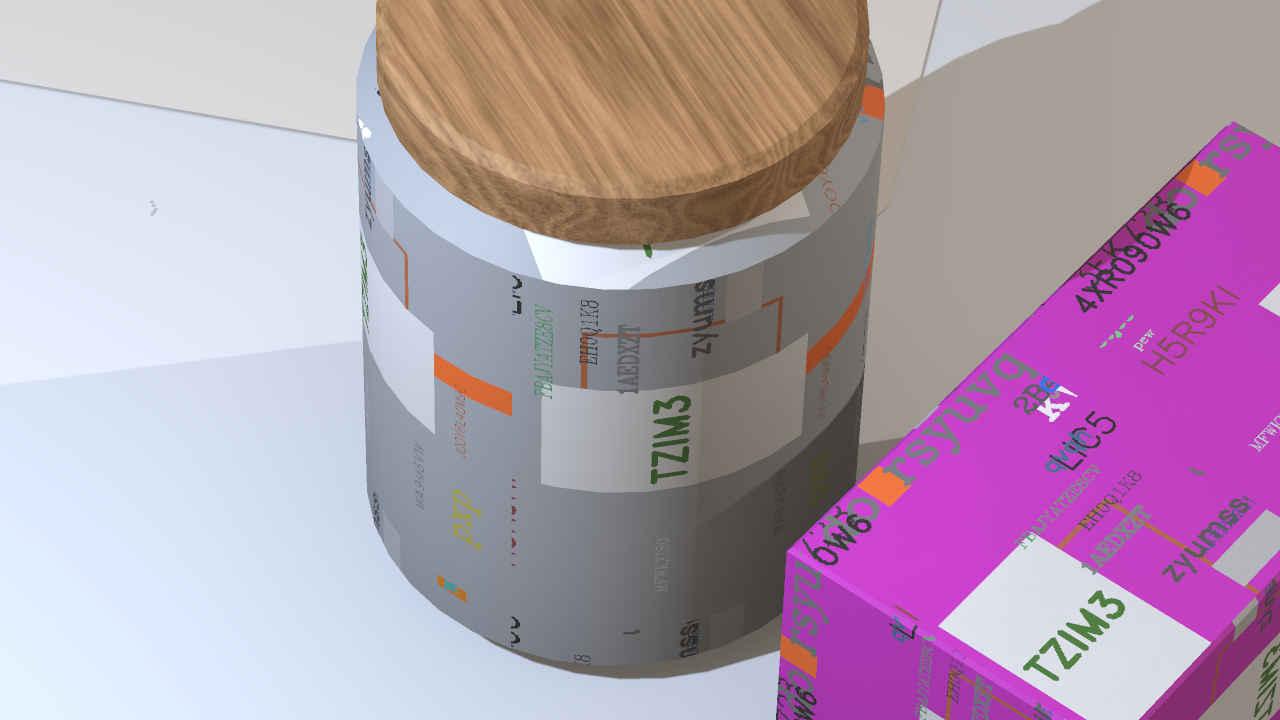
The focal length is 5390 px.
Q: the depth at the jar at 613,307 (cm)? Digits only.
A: 88.5
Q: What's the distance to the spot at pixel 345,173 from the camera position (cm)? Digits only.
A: 104.2
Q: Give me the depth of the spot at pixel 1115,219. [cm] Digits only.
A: 103.8
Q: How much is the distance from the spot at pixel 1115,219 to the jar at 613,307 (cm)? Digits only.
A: 18.2
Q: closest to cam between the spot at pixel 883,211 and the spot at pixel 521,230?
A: spot at pixel 521,230
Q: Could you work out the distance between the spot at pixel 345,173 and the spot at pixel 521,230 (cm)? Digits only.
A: 16.4
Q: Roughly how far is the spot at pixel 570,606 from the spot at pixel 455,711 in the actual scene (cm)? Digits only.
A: 3.0
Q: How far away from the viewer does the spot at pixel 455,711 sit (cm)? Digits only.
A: 95.7
